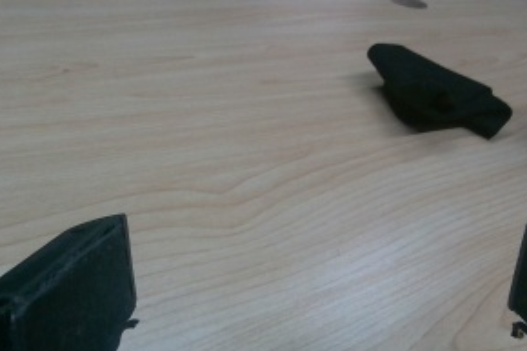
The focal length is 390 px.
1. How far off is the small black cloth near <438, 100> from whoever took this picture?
The camera is 24.8cm from the small black cloth near <438, 100>.
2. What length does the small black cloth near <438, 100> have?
Around 9.2cm, longest side.
